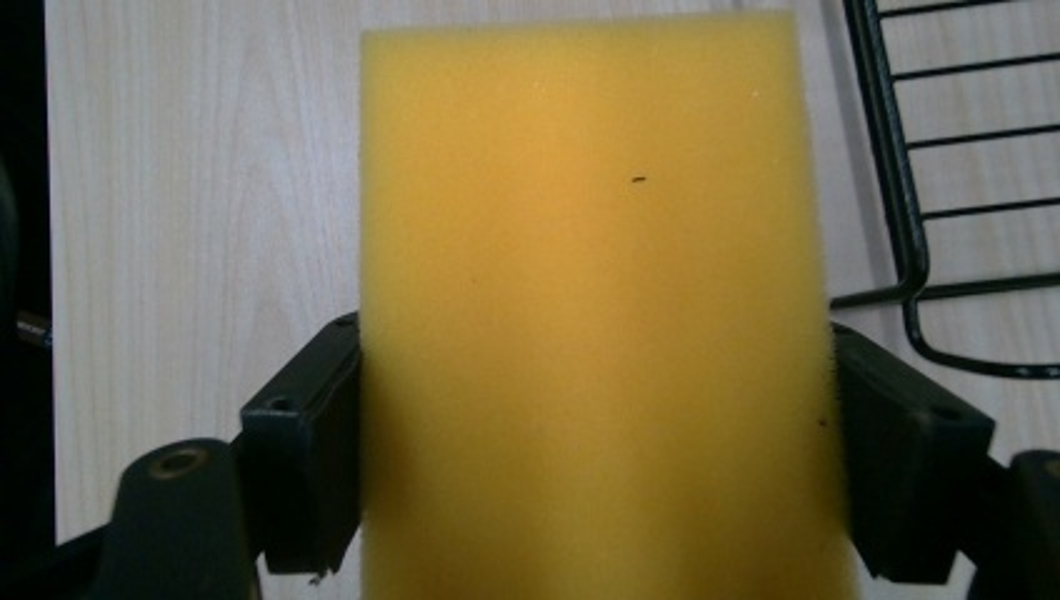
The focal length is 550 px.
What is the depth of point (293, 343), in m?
0.167
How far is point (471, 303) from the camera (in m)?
0.068
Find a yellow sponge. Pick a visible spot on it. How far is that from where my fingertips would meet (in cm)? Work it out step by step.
Where the fingertips would meet: pixel (572, 331), depth ≈ 11.2 cm
Yellow sponge: pixel (601, 436), depth ≈ 6.6 cm
Forward = object depth − fingertip depth = 6.6 − 11.2 = -4.6 cm
Right of the fingertips ≈ 0.0 cm
Down from the fingertips ≈ 1.0 cm
Straight-line distance = √(forward² + right² + down²) = √((-4.6)² + 0.0² + 1.0²) = 4.7 cm
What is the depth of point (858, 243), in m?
0.163
